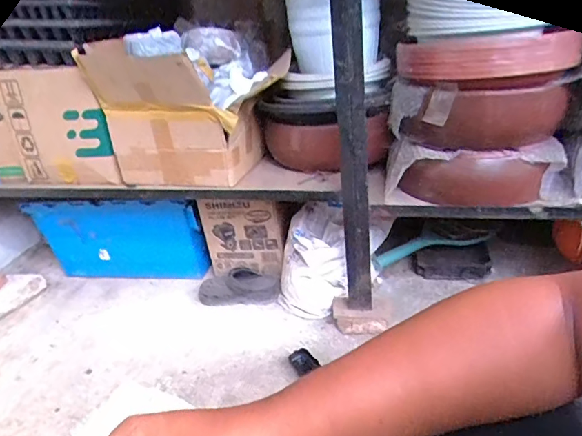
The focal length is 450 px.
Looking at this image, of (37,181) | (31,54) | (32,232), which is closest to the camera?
(31,54)

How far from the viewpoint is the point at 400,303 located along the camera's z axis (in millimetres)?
1156

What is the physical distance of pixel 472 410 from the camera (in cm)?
31.9

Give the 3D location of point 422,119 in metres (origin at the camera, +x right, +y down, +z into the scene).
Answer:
(0.267, -0.201, 0.913)

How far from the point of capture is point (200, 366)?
3.560 ft

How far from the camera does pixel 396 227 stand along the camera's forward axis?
3.922 feet

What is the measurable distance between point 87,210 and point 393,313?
937 mm

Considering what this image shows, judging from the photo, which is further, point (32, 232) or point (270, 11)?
point (32, 232)

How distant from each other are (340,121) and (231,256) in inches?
21.69

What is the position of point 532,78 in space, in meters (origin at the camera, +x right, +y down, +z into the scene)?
(0.433, -0.251, 0.808)

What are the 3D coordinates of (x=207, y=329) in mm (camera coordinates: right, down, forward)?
(-221, 293, 1185)

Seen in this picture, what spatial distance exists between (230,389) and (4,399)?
55.8 cm

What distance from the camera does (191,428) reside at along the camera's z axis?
0.28 metres

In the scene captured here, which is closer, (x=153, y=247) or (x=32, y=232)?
(x=153, y=247)

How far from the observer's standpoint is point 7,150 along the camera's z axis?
1.23 meters

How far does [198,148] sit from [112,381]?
593 mm

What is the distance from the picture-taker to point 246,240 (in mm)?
1290

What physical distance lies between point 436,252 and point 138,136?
0.84 meters

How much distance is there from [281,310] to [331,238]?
23.7 centimetres

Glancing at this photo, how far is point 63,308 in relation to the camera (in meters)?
1.40

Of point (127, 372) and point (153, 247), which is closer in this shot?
point (127, 372)

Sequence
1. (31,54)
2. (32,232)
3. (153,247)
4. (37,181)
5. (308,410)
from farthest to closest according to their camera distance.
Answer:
1. (32,232)
2. (153,247)
3. (37,181)
4. (31,54)
5. (308,410)

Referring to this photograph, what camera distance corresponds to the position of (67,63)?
1.07 meters
